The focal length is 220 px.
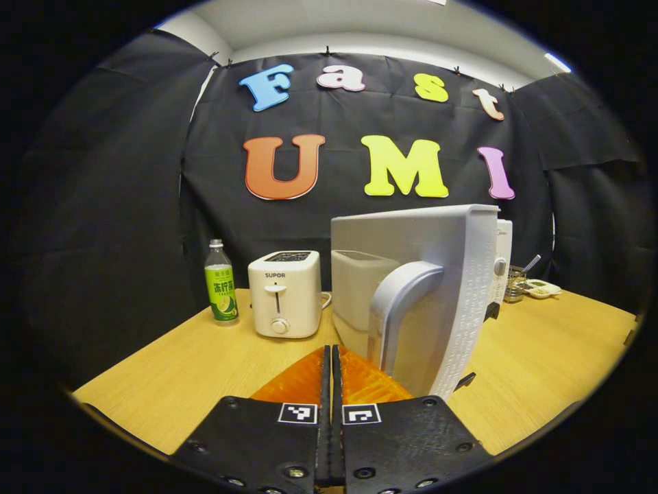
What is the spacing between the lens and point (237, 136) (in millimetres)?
704

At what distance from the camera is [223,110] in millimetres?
688

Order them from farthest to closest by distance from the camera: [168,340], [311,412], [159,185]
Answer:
[159,185] → [168,340] → [311,412]

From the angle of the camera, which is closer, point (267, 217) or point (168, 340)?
point (168, 340)

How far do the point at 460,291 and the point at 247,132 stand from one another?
0.903 m

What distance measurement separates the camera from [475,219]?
96 mm

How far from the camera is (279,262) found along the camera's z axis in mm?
377

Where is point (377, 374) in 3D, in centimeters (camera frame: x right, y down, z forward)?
(2.6, 8.0, 10.0)

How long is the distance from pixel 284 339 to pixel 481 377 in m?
0.334

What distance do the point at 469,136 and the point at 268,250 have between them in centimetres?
103.2

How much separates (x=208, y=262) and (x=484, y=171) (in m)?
1.037

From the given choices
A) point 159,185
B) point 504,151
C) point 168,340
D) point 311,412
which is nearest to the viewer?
point 311,412

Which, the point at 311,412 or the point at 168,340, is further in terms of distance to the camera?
the point at 168,340

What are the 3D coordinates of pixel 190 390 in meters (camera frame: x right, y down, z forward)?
(-0.187, 0.212, 0.183)

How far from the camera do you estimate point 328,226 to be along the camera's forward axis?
737 millimetres

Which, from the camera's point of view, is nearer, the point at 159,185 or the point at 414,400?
the point at 414,400

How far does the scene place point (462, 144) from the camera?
0.729m

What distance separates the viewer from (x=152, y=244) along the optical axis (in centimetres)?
56.3

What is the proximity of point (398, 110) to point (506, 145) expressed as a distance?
59.0 centimetres

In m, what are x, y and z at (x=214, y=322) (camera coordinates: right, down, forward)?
(-0.251, 0.184, 0.405)

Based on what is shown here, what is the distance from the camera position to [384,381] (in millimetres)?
92

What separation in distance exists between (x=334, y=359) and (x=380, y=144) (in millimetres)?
836

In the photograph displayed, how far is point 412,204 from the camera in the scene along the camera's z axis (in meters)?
0.749
